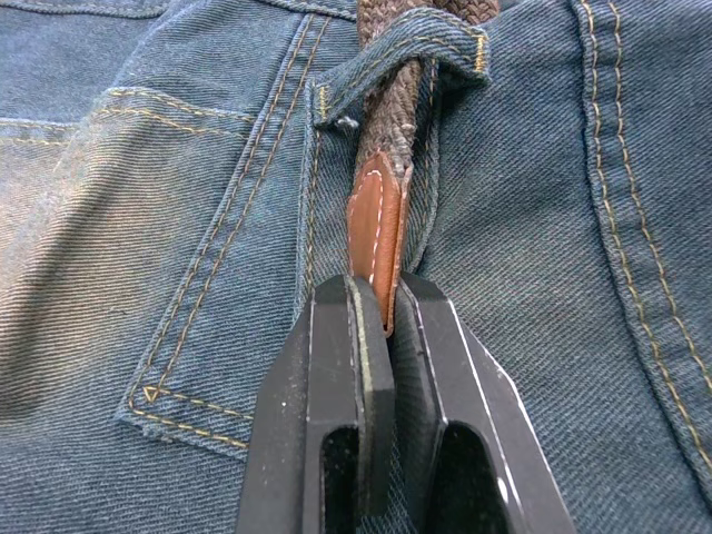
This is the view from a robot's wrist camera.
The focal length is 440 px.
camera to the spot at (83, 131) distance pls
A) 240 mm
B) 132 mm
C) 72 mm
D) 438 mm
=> B)
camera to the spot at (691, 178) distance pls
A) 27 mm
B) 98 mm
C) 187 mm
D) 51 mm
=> B)
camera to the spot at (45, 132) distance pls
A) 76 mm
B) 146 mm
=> B)
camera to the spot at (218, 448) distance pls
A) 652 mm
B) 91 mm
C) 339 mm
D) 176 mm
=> B)
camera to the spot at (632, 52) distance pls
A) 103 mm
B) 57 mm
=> A)
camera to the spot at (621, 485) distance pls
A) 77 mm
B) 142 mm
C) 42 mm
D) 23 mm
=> A)
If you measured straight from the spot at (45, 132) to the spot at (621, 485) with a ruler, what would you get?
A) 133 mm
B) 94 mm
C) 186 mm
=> C)
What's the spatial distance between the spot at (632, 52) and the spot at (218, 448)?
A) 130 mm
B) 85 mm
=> A)
